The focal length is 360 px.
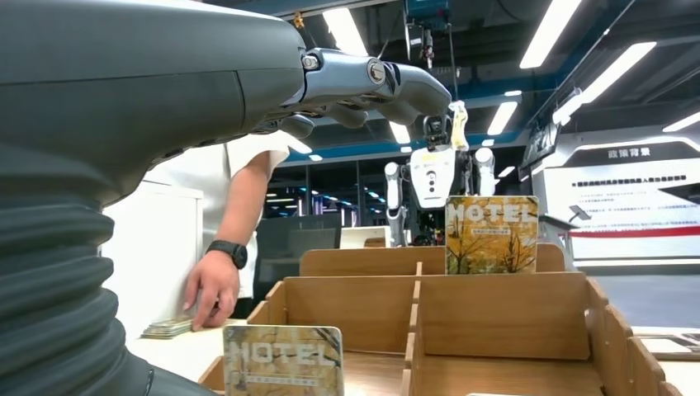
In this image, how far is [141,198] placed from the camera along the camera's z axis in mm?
538
